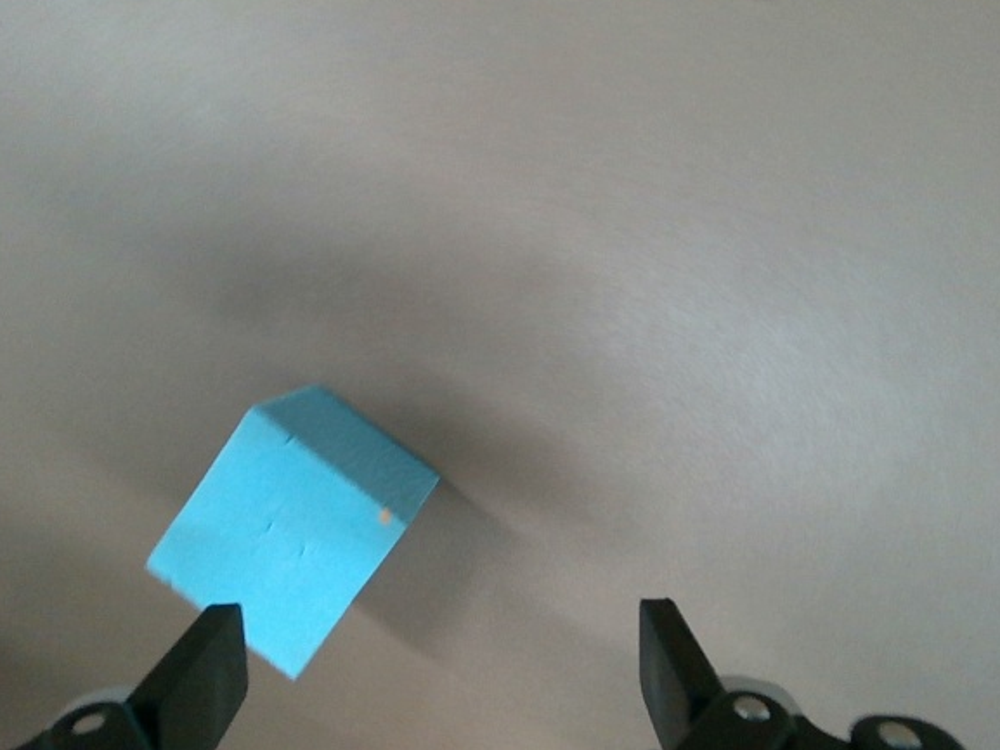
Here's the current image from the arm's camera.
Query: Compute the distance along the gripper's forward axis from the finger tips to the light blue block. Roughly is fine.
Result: Estimated 3 cm.
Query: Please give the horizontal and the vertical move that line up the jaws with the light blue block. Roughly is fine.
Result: 4 cm to the left and 2 cm up to line up with the light blue block.
